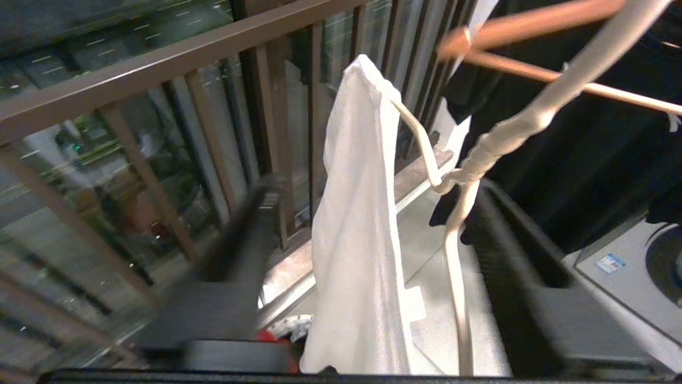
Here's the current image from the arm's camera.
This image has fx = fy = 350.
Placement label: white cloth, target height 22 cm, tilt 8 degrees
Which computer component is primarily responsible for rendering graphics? The graphics processing unit (GPU)
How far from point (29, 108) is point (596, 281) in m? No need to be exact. Somewhere around 1.8 meters.
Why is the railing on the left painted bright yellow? It is not yellow; it is brown.
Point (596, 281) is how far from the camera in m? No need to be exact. Depth: 1.4 meters.
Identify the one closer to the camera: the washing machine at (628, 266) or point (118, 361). point (118, 361)
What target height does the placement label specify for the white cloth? The placement label specifies a target height of 22 cm.
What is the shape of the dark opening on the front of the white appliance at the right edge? Round
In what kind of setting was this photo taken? The photo appears to have been taken on a balcony with a railing overlooking an outdoor area.
